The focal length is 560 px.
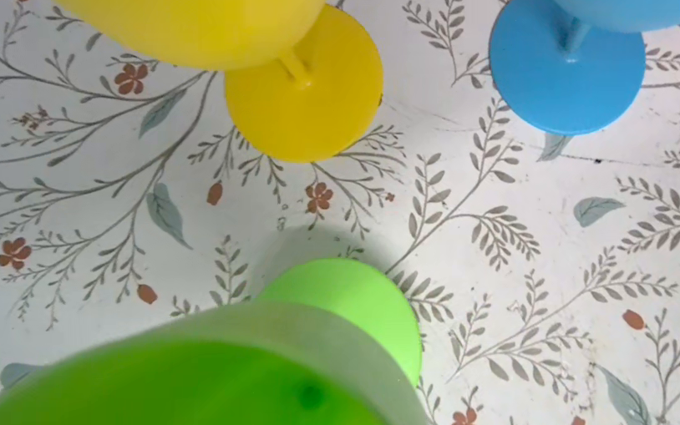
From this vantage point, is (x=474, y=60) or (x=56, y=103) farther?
(x=56, y=103)

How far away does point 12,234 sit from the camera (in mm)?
288

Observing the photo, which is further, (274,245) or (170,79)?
(170,79)

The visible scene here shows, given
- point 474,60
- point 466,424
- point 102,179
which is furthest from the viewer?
point 102,179

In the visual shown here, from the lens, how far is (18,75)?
300 millimetres

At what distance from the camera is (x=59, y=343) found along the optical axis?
10.89 inches

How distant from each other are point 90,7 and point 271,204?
0.147 meters

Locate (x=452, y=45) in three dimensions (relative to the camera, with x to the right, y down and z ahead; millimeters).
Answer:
(56, -76, 264)

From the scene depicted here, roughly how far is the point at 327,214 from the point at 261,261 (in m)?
0.035

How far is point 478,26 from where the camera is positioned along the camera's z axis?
0.263 m

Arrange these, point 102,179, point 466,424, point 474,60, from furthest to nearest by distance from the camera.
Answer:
point 102,179
point 474,60
point 466,424

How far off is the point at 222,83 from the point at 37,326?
12.9 cm

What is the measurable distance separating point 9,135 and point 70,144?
0.030 meters

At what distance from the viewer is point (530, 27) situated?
0.255 meters

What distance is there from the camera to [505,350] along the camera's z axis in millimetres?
240

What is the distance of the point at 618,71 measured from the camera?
24.5 cm

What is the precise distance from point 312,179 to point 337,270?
0.155 ft

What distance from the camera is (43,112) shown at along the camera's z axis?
11.63 inches

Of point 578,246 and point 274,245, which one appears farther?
point 274,245

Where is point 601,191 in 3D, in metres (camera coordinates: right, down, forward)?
(0.121, -0.009, 0.241)

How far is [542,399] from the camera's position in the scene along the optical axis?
234 millimetres

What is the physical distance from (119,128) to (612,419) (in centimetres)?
25.6

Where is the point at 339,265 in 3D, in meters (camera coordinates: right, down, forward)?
(0.002, 0.021, 0.243)
